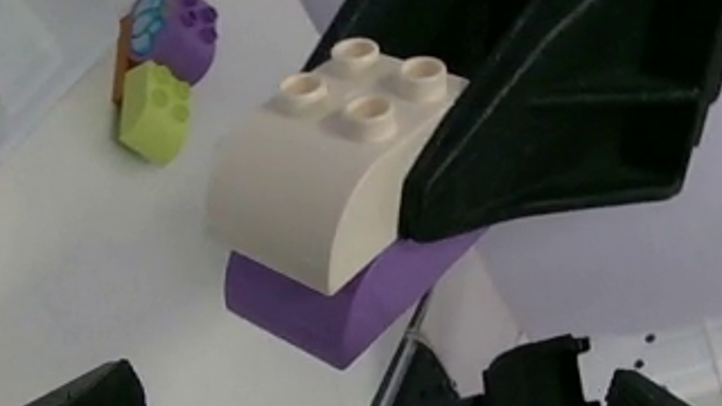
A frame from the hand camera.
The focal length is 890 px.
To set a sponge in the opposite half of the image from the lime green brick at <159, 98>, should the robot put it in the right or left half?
right
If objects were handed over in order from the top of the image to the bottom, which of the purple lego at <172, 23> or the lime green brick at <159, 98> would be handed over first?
the purple lego
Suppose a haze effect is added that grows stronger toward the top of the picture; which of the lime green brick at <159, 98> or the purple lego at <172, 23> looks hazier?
the purple lego
